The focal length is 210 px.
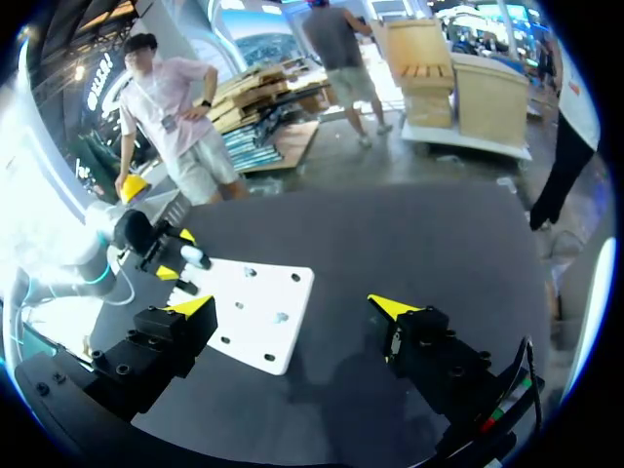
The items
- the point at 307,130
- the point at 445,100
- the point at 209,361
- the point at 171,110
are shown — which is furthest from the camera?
the point at 307,130

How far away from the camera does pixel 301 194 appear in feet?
1.415

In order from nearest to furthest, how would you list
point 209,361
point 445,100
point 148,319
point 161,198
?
point 148,319 < point 209,361 < point 161,198 < point 445,100

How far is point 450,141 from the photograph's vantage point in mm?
1111

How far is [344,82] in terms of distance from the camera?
1.399 m

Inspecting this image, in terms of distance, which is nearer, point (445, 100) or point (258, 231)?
point (258, 231)

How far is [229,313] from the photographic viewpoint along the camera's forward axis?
0.295 metres

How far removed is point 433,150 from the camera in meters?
1.402

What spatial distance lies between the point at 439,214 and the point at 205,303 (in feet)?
1.086

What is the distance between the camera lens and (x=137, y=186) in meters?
1.005

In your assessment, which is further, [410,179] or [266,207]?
[410,179]

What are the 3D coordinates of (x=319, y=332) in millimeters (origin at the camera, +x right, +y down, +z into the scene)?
(25, 134, 237)

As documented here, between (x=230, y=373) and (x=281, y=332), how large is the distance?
4.15 inches

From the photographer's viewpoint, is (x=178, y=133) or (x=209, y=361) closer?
(x=209, y=361)

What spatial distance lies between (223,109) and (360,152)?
4.187 feet

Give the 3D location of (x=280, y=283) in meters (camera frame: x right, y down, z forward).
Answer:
(-0.029, 0.083, 0.299)

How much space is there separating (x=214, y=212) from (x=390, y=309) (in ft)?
1.733

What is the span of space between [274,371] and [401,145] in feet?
6.302

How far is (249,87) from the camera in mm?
1462

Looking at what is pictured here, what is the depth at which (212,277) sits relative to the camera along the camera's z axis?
36.0 cm

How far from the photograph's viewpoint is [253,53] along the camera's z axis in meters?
2.980

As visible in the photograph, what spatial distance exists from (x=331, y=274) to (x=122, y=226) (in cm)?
41.1

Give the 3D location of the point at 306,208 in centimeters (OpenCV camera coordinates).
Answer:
(1.3, -3.8, 40.0)
